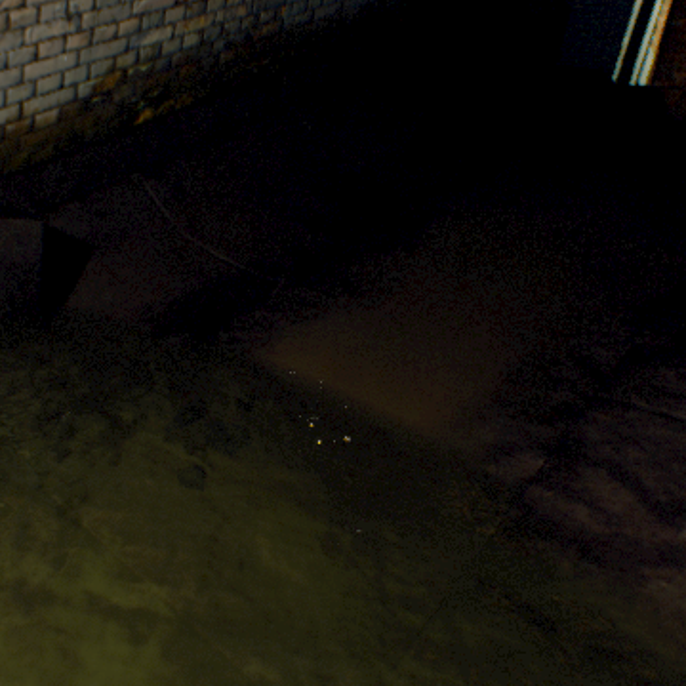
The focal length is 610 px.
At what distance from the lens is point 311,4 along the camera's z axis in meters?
4.73

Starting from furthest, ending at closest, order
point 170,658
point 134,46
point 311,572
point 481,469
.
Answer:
point 134,46
point 481,469
point 311,572
point 170,658

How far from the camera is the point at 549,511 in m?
1.83

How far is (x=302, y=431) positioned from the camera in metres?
2.37

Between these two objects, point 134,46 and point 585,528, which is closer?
point 585,528

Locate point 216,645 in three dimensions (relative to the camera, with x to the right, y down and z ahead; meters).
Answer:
(-0.37, 0.87, 1.69)

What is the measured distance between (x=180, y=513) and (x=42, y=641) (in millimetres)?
603

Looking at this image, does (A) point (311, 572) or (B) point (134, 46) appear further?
(B) point (134, 46)

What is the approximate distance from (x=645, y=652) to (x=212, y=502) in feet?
4.48

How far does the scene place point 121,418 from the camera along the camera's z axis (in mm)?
2547

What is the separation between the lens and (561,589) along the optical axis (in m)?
1.61

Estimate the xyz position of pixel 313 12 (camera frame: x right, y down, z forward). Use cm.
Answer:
(-24, -252, 477)

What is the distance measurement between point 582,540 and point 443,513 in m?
0.44

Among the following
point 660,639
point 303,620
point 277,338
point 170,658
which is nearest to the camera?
point 660,639

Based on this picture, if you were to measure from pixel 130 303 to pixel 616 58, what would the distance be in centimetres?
971

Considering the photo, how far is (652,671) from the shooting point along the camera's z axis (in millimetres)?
1405

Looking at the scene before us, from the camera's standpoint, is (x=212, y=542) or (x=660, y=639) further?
(x=212, y=542)

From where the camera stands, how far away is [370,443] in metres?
2.29

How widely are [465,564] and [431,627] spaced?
307 millimetres

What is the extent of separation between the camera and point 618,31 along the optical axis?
9902 mm

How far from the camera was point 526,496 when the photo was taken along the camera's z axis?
6.19ft

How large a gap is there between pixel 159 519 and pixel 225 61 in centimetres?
338

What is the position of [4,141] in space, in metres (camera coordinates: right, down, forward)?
(-1.87, -1.10, 3.31)
